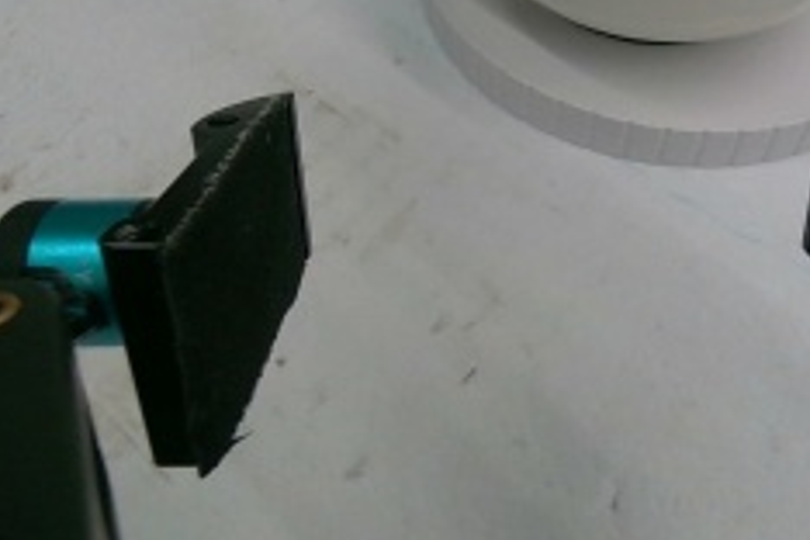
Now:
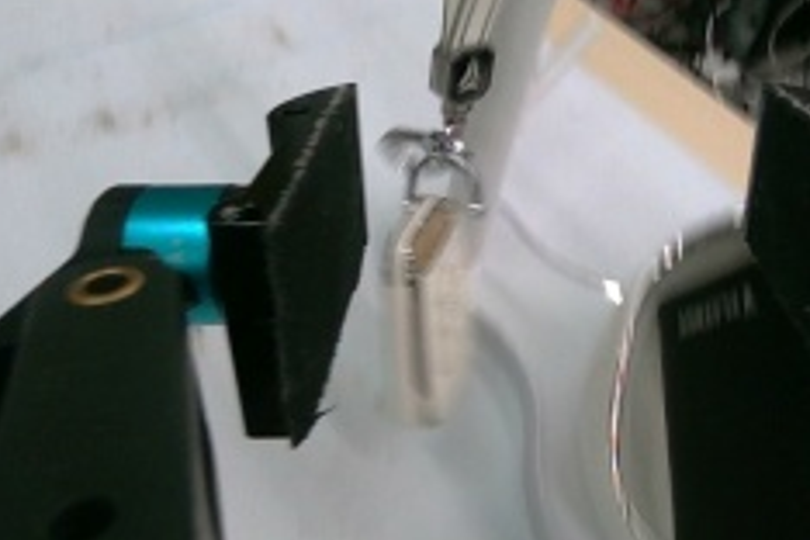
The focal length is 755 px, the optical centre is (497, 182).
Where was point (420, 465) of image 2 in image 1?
[312, 0]
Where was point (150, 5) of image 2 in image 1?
out of view
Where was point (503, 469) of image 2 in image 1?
out of view
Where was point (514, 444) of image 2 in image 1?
out of view
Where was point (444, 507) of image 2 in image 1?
[340, 25]
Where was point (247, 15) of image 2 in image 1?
out of view
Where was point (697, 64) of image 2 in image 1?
out of view
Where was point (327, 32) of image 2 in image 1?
out of view
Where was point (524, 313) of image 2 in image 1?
out of view
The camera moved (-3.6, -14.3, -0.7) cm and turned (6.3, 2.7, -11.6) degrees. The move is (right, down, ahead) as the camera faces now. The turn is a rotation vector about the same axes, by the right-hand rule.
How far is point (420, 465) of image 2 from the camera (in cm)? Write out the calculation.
Same point in image 1: (312, 0)
Lens distortion: small
With the camera's turn undone = (312, 0) rotated by (-6.3, -2.7, 11.6) degrees = (311, 47)
Parallax in y = 47 - 465 = -418 px
Pixels from centre = 47 - 182 = -135 px
Depth = (focal length × move down - pixels from centre × move ahead) / parallax = (755 × (-14.3) - (-135) × (-0.7)) / (-418) = (-10796.5 - 94.5) / (-418) = -10891 / (-418) = 26.1 cm
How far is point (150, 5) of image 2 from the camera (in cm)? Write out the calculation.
Same point in image 1: out of view, so can't triangulate
Depth ≈ 39.9 cm
